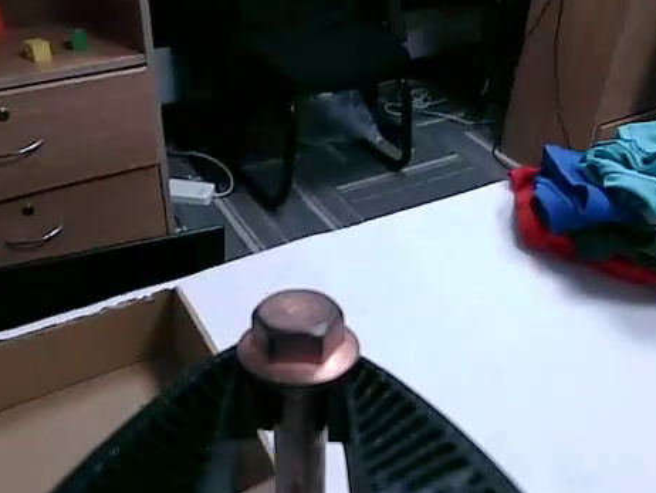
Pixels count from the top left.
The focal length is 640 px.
> Is the separation between the spot at pixel column 453, row 14 and the camera under 100 centimetres?
No.
> In this picture, how far from the camera is the spot at pixel column 548, row 428? Use centimeters.
37.5
> Would you say the spot at pixel column 358, row 71 lies more than 310 centimetres from where the camera is?
No.
> The spot at pixel column 460, row 237 — depth? Use centimeters.
50.9
> The spot at pixel column 61, row 37 is it farther from camera than the spot at pixel column 608, row 364?
Yes.
> Does the spot at pixel column 90, row 111 lie beyond 40 centimetres of the camera?
Yes.
